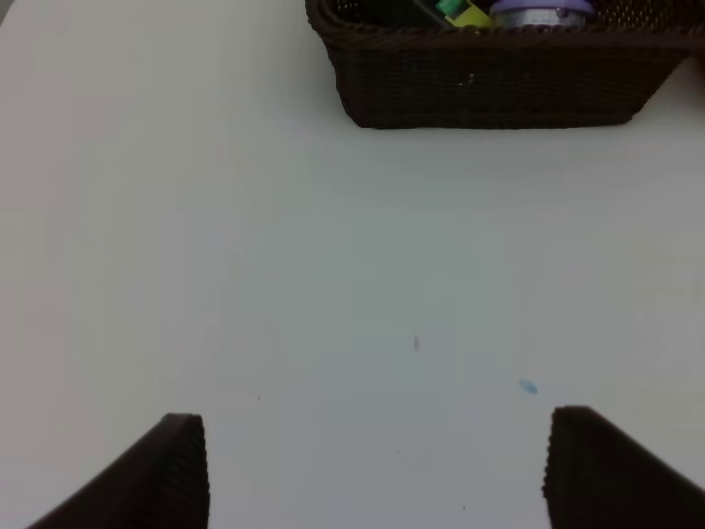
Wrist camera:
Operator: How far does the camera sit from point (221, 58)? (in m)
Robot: 0.594 m
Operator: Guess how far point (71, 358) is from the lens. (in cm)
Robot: 40.6 cm
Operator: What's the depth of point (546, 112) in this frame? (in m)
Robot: 0.533 m
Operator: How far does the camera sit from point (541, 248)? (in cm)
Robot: 48.2 cm
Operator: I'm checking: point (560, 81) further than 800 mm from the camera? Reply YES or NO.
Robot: NO
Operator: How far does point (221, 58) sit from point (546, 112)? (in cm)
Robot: 28.4 cm
